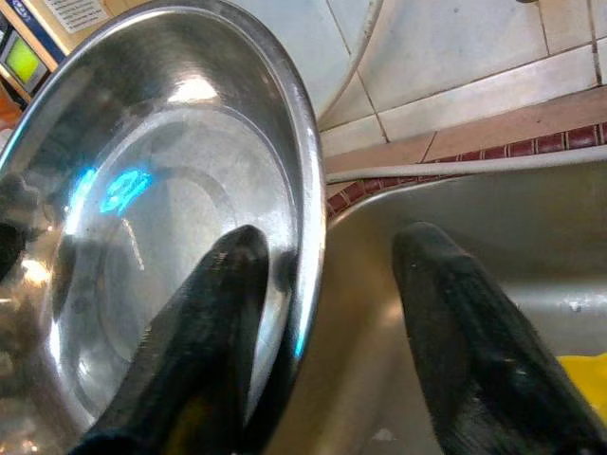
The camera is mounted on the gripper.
Tell me the distance from the viewpoint to the spot at pixel (162, 61). Report lengths in centimetres.

I'd say 14.4 centimeters.

Tell me the distance from the viewpoint to the bowl at (142, 209). Report lengths in centimetres.

I'd say 16.1 centimeters.

Tell me the distance from the viewpoint to the spot at pixel (482, 61). Report lengths in centimetres.

I'd say 33.2 centimeters.

Tell me the distance from the viewpoint to the spot at pixel (255, 49). Report lengths in centimetres.

I'd say 10.1 centimeters.

Tell me the distance from the viewpoint to the spot at pixel (373, 386). Report lengths in centimetres.

I'd say 36.4 centimeters.

Tell me the distance from the viewpoint to the spot at pixel (81, 292). Report lengths in centimetres.

I'd say 16.7 centimeters.

The spot at pixel (300, 19) is how far from the camera, in centimetres?

Roughly 38.6 centimeters.

Please estimate how far the spot at pixel (373, 386) lies from the bowl at (142, 209). Report lengths in centimetres.

It comes to 29.4 centimeters.

